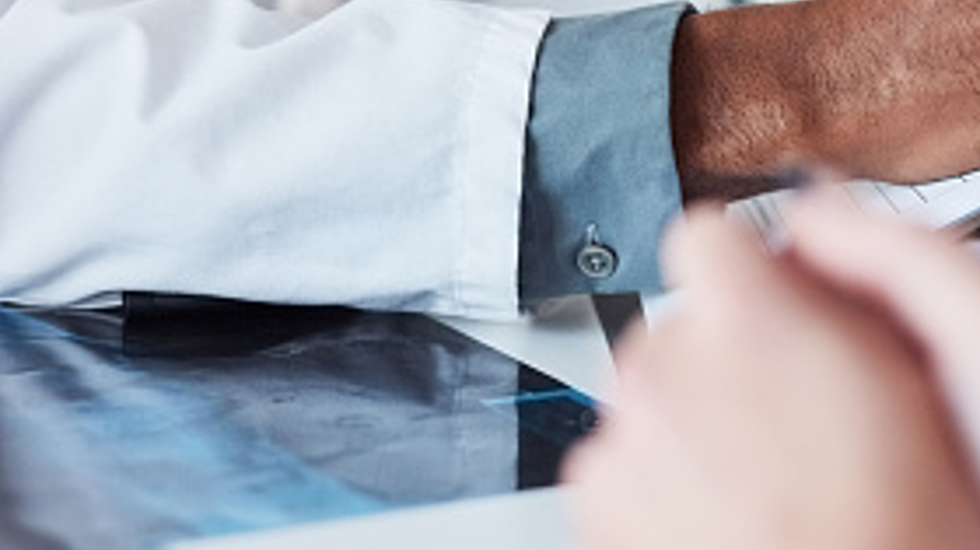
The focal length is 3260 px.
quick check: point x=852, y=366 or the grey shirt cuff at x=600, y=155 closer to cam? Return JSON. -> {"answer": "point x=852, y=366"}
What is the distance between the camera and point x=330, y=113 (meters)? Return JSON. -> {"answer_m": 1.032}
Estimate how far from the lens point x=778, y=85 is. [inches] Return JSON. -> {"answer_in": 40.7}
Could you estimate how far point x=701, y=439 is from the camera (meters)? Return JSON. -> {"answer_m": 0.699}
